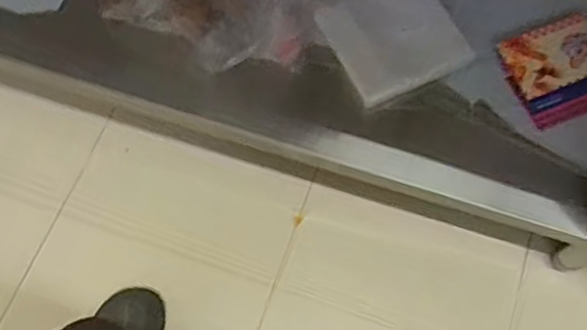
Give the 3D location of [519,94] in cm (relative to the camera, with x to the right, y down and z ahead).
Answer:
(36.1, -11.3, 104.1)

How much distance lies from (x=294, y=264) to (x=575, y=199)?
0.47 m

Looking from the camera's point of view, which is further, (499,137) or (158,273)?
(158,273)

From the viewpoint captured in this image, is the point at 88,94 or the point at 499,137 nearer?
the point at 499,137

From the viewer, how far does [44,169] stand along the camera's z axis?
4.401 feet

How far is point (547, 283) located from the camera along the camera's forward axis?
1135mm

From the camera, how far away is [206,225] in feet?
3.93

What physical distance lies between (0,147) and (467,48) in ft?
2.94

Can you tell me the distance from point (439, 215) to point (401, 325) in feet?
0.65

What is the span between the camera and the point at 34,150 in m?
1.32

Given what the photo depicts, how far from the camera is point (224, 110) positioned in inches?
45.04

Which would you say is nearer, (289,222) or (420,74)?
(420,74)

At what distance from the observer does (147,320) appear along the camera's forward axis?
1.06m

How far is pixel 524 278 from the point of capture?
1.11 meters

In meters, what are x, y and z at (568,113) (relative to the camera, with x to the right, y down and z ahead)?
(0.441, -0.082, 1.041)

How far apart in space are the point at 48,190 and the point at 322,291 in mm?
598

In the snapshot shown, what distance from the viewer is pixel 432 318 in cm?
110.6

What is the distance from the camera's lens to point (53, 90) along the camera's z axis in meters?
1.26

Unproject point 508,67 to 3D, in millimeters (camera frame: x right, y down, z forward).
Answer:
(351, -158, 1063)

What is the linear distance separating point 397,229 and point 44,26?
28.31 inches

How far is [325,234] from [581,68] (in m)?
0.50
